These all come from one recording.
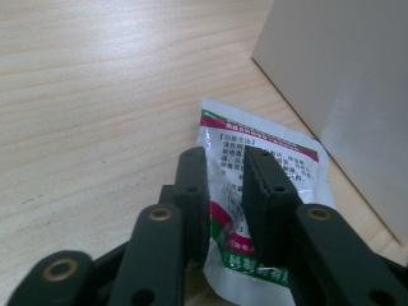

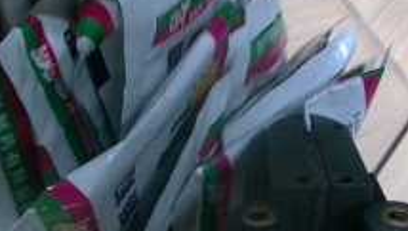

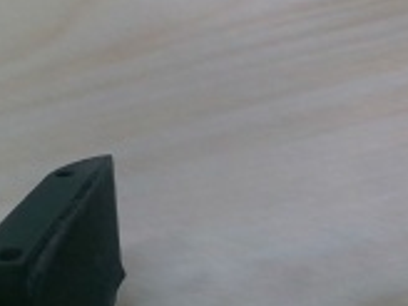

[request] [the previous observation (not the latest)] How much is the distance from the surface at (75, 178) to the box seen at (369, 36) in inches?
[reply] 11.2 in.
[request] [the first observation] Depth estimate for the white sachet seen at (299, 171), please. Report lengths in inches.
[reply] 4.0 in.
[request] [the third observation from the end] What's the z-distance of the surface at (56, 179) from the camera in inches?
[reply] 4.0 in.
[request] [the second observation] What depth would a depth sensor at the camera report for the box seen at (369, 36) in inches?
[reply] 12.0 in.
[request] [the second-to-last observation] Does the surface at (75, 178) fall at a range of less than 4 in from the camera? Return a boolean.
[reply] True
